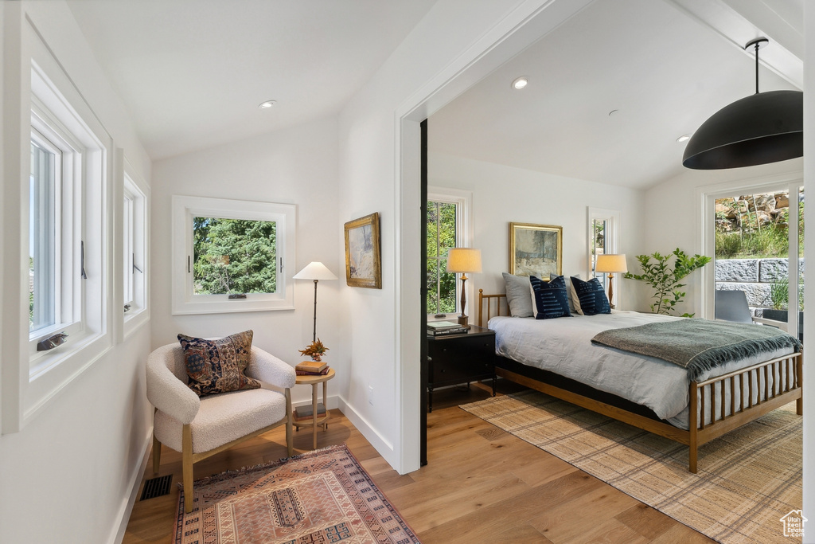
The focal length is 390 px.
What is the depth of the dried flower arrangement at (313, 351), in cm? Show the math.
Edges: (301, 355), (321, 341)
Real size ≈ 19.6 cm
Size in the image = √((321 − 301)² + (355 − 341)²) = 24 px
Depth = focal length × real size / size in the image = 390 × 19.6 / 24 = 318.5 cm
